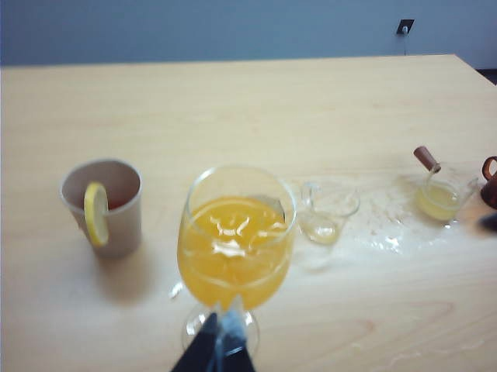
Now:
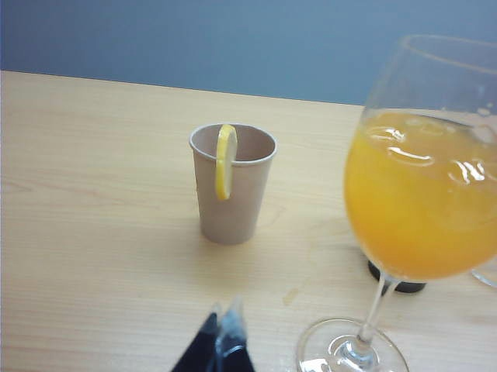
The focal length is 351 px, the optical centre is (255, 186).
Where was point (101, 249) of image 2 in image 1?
[7, 292]
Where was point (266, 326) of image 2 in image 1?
[160, 323]
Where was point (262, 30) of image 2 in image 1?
out of view
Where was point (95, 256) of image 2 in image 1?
[4, 301]
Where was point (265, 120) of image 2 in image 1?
[137, 97]
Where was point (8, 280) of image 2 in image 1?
out of view
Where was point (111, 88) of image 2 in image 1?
out of view
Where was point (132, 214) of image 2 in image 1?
[25, 248]
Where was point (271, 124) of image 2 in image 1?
[144, 102]
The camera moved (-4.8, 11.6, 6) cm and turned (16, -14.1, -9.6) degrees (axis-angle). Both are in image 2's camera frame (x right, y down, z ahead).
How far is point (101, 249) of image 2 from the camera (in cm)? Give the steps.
In image 1: (7, 292)
Lens distortion: small
Without the rotation = (7, 292) rotated by (-16, 14.1, 9.6) degrees = (80, 350)
Disparity in y = 350 - 249 = 101 px
Pixels from centre = 350 - 186 = 164 px
Depth = (focal length * move down - pixels from centre * move ahead) / disparity = (351 * 11.6 - 164 * 6) / 101 = (4071.6 - 984) / 101 = 3087.6 / 101 = 30.6 cm
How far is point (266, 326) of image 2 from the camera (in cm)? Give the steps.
In image 1: (160, 323)
Lens distortion: small
Without the rotation = (160, 323) rotated by (-16, 14.1, 9.6) degrees = (209, 429)
Disparity in y = 429 - 326 = 103 px
Pixels from centre = 429 - 186 = 243 px
Depth = (focal length * move down - pixels from centre * move ahead) / disparity = (351 * 11.6 - 243 * 6) / 103 = (4071.6 - 1458) / 103 = 2613.6 / 103 = 25.4 cm
